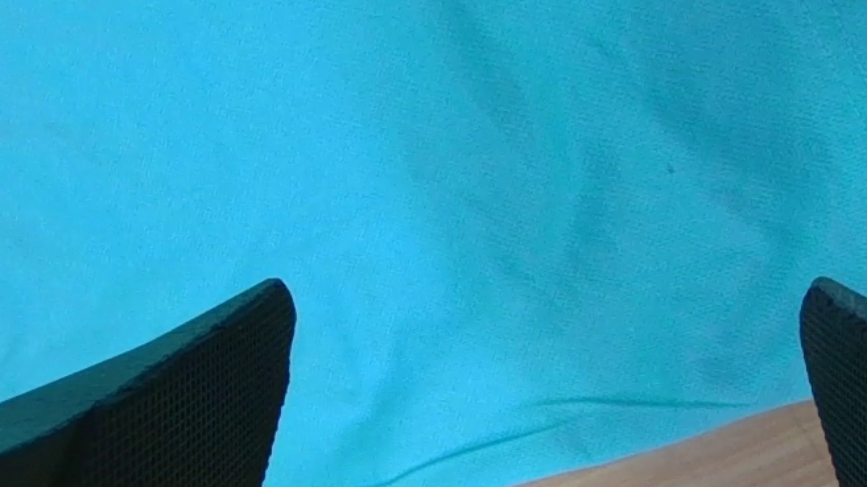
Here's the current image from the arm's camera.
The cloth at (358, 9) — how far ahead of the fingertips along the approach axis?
13.4 centimetres in the pointing direction.
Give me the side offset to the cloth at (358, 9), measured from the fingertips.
It comes to 6.3 centimetres left.
